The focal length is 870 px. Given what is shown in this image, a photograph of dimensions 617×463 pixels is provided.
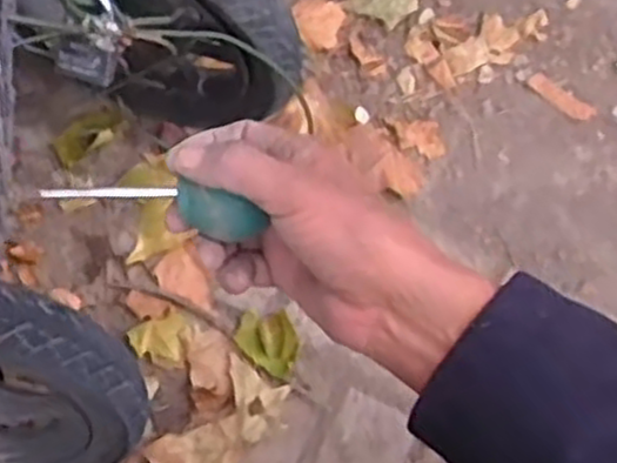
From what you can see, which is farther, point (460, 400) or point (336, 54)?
point (336, 54)

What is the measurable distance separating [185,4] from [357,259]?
1.650 feet

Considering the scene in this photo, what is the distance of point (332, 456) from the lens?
914 mm

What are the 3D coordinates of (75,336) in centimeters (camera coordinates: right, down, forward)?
(-17.9, 8.1, 65.5)

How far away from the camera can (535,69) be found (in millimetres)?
1062

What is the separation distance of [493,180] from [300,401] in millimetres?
340

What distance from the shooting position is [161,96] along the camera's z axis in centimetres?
101.8

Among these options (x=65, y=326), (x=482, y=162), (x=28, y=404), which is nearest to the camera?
(x=65, y=326)

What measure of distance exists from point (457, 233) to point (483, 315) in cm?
64.9

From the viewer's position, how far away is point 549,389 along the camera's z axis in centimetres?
35.6

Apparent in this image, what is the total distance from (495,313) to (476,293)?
1.1 centimetres

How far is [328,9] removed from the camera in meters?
1.05

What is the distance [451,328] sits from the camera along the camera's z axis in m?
0.36

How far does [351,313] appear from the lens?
38.0 cm

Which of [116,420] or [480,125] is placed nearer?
[116,420]

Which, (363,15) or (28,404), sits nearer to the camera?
(28,404)

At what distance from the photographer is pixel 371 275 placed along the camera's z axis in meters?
0.37

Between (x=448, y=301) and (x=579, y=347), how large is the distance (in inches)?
2.22

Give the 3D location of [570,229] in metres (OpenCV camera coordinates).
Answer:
(0.299, -0.002, 1.021)

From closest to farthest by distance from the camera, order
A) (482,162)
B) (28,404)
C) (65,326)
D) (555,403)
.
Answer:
(555,403) < (65,326) < (28,404) < (482,162)

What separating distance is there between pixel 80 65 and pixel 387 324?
1.361ft

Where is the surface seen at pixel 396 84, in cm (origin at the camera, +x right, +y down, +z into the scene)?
(10.4, -17.6, 104.0)

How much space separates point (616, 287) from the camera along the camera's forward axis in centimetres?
99.5
